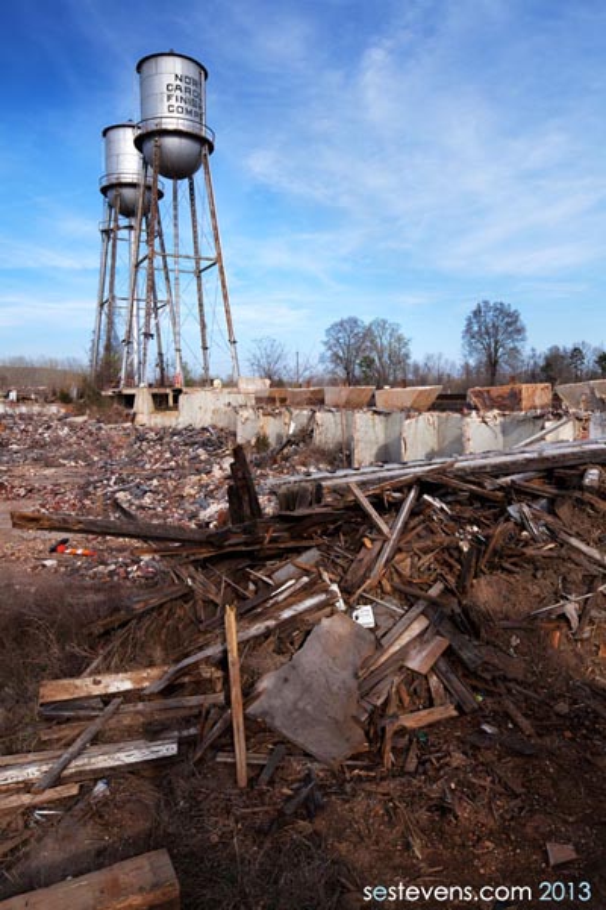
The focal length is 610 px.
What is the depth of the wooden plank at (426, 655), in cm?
376.4
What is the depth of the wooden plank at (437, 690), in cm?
362.5
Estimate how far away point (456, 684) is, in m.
3.615
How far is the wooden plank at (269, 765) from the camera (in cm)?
311.1
